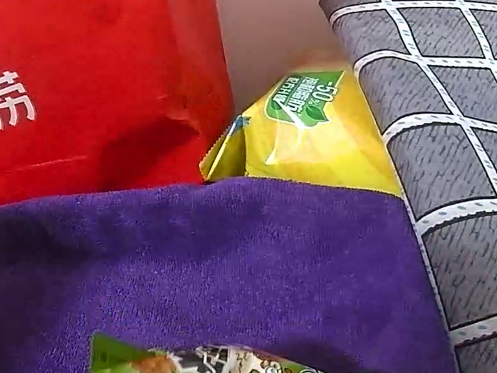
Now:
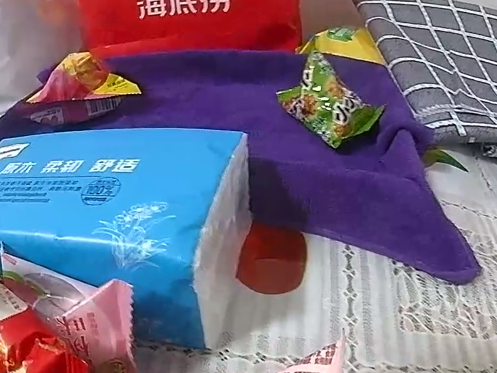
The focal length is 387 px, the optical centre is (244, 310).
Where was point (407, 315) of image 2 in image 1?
out of view
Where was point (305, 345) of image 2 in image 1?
out of view
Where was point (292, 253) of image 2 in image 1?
out of view
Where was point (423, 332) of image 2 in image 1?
out of view
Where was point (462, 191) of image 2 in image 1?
out of view
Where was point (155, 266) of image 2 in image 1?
out of view
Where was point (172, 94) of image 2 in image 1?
out of view
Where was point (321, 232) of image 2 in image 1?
out of view
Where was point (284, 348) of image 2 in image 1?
out of view
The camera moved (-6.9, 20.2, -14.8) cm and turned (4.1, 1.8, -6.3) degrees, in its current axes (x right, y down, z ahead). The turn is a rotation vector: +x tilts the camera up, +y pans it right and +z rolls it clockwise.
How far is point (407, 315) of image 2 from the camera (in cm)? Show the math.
Same point in image 1: out of view, so can't triangulate
Depth ≈ 17.4 cm
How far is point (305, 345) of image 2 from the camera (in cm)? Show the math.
Same point in image 1: out of view, so can't triangulate
Depth ≈ 16.6 cm
